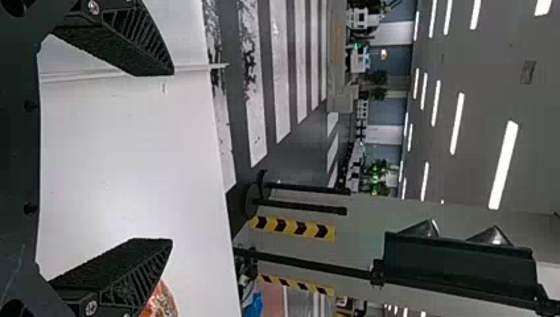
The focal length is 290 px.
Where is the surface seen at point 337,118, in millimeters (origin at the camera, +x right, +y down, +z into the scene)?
(1640, -1117, 8215)

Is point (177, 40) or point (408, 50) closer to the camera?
point (177, 40)

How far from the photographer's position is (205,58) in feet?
1.758

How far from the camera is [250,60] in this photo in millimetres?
2484

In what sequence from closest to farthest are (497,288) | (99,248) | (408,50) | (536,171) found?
(99,248)
(497,288)
(536,171)
(408,50)

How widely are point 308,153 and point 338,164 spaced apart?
4836mm

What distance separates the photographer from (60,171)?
30.8 centimetres

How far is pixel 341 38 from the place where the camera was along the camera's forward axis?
665.3 centimetres

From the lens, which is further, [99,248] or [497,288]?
[497,288]

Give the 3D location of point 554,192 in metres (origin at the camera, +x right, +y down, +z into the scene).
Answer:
(2.521, 0.323, 2.616)

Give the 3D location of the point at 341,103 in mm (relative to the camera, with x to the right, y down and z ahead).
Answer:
(1388, -1215, 6499)

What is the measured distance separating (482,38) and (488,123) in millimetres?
1531

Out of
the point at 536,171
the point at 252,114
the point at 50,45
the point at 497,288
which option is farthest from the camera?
the point at 536,171

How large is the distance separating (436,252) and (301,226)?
120.0 cm

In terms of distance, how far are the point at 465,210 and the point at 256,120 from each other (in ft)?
7.101

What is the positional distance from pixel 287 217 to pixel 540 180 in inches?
100.27

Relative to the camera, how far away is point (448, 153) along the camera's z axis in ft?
20.082

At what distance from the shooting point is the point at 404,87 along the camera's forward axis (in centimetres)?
1281.6

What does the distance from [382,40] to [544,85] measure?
10848 mm

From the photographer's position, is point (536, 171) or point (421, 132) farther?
point (421, 132)

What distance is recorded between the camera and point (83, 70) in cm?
32.4

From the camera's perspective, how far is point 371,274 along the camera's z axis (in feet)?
5.214

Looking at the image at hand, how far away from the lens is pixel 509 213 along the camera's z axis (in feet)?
8.622
